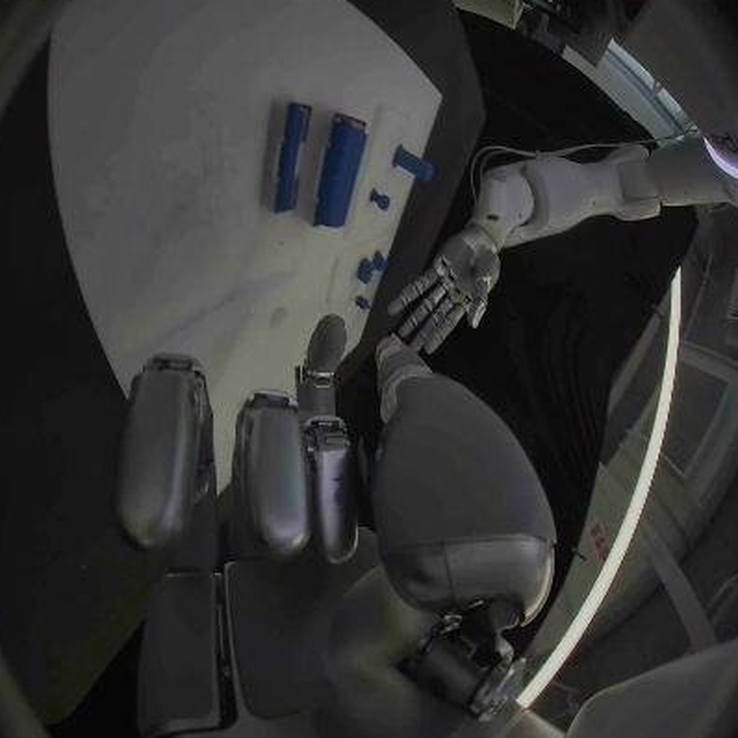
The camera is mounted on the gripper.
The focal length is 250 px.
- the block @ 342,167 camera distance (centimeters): 15.5
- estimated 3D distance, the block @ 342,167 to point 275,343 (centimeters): 14.5
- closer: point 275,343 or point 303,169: point 303,169
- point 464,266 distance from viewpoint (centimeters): 35.6
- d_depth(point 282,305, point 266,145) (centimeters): 9.7
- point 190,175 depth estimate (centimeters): 9.2
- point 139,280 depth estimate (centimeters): 9.2
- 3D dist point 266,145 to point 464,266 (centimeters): 31.2
